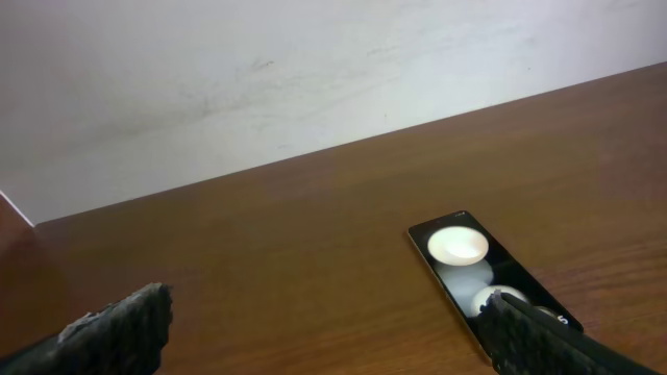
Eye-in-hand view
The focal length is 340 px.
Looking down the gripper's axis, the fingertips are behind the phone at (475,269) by 17.0 centimetres.
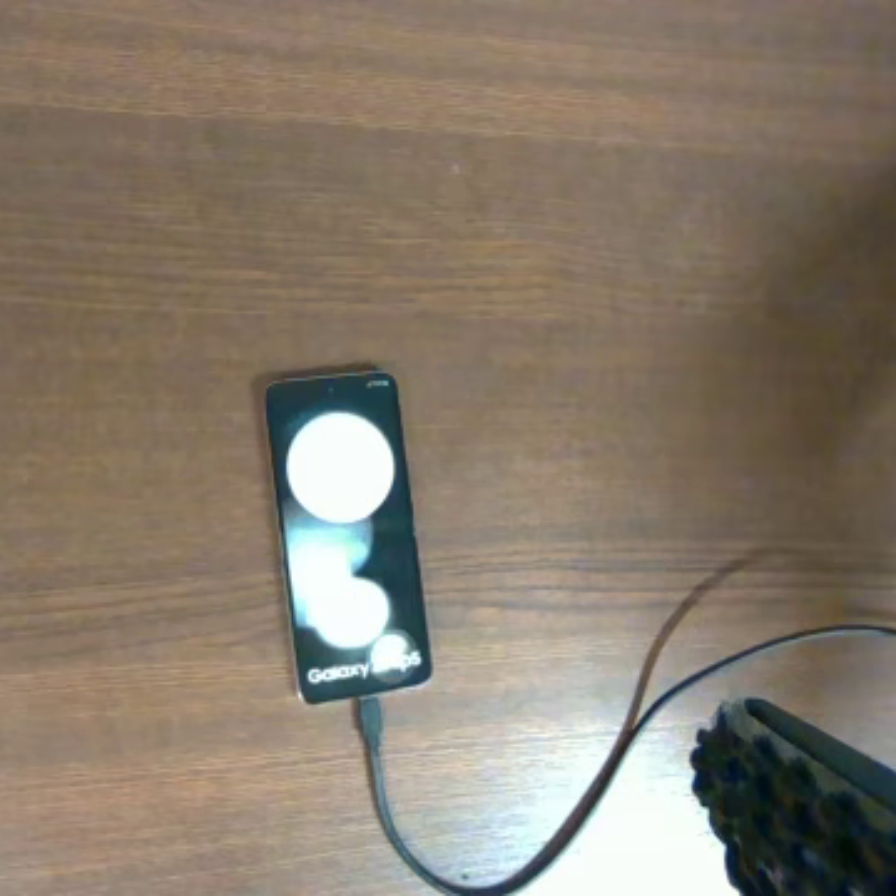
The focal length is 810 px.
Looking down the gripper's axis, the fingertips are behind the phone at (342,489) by 29.7 centimetres.
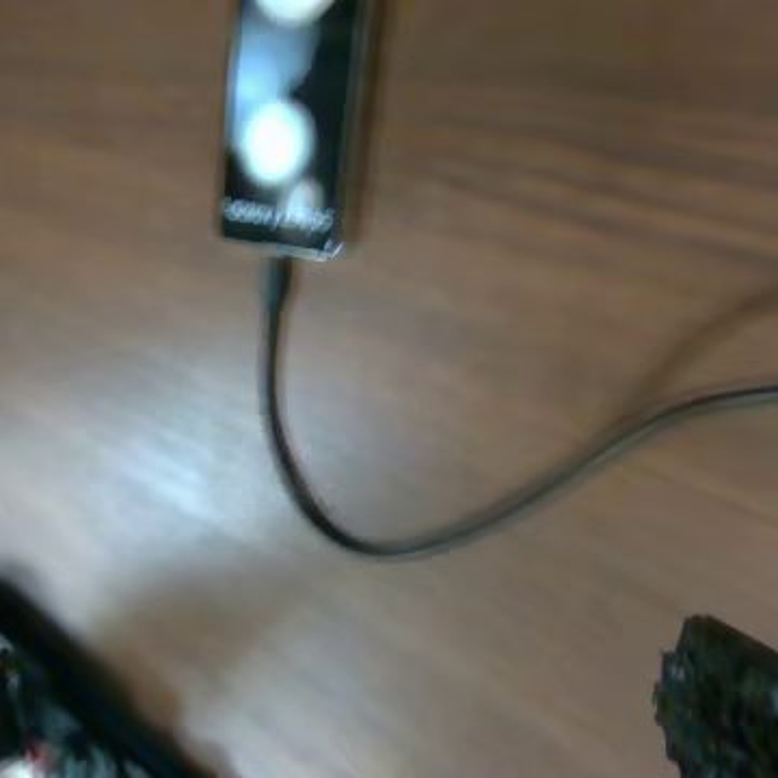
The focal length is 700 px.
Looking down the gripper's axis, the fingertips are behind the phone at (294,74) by 23.9 centimetres.
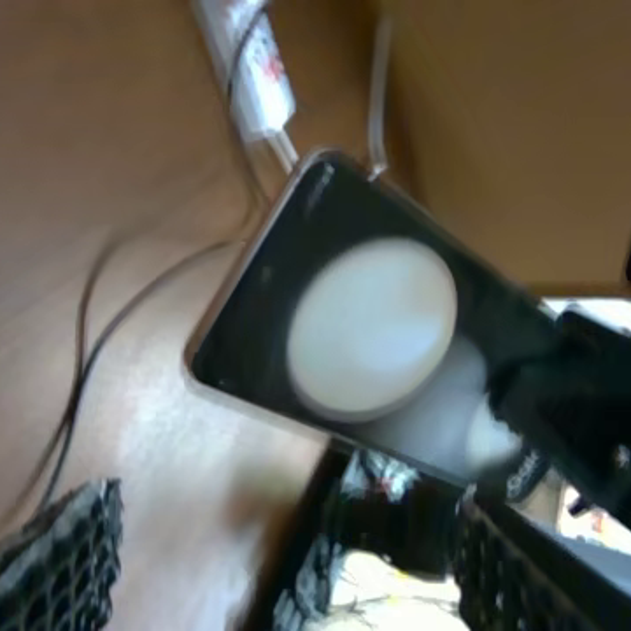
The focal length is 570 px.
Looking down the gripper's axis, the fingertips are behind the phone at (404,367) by 8.2 centimetres.
